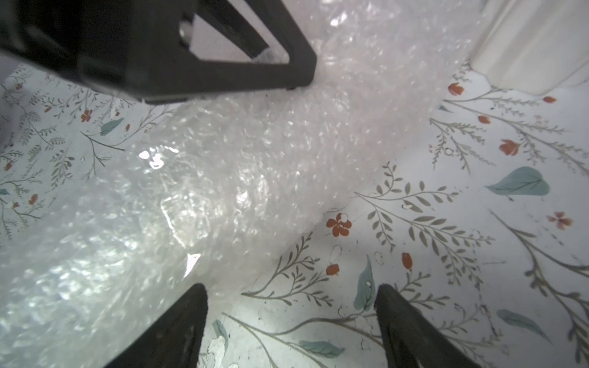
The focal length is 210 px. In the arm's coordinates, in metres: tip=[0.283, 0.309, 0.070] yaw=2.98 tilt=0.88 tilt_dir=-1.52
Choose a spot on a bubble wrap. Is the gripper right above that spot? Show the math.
Bubble wrap: at (201, 206)
Spot straight below the gripper: (311, 288)
Gap right in the image ≈ -0.036 m
Gap up in the image ≈ 0.036 m
Image right, in the arm's axes = (cos(yaw), sin(yaw)) = (cos(2.98), sin(2.98)) = (-0.987, 0.161)
Image up, in the arm's axes = (-sin(yaw), cos(yaw)) = (-0.161, -0.987)
Move = gap right · image right + gap up · image up = -0.036 · (-0.987, 0.161) + 0.036 · (-0.161, -0.987) = (0.030, -0.041) m
Goal = tip + move = (0.283, 0.309) + (0.030, -0.041) = (0.313, 0.268) m
Distance to move = √(0.030² + (-0.041)²) = 0.051 m
Lined up (within 0.02 m)? 0.051 ≥ 0.02, so no
